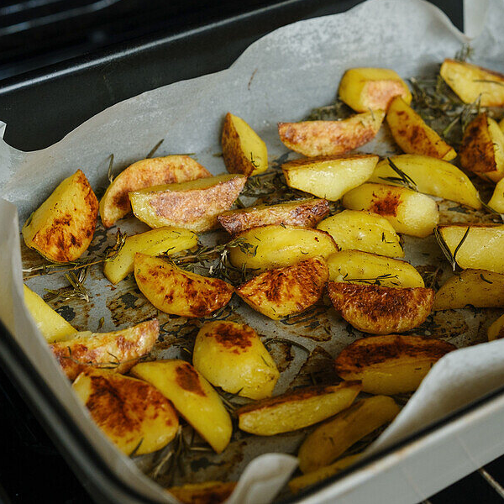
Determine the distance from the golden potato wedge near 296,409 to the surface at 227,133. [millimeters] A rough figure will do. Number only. 226
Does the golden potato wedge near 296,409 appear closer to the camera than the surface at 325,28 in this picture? yes
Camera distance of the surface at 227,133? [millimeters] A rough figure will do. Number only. 849
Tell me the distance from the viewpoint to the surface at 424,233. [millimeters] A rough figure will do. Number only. 812
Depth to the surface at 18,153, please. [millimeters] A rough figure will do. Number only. 779
